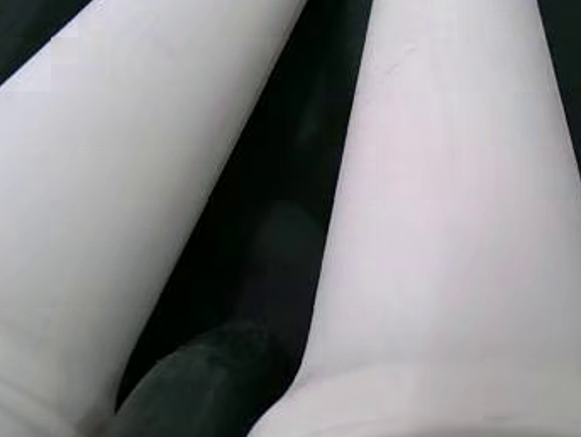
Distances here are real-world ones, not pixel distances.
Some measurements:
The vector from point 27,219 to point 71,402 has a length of 2.2 centimetres.
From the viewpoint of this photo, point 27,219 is 8.4 centimetres away.
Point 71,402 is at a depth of 7.4 centimetres.
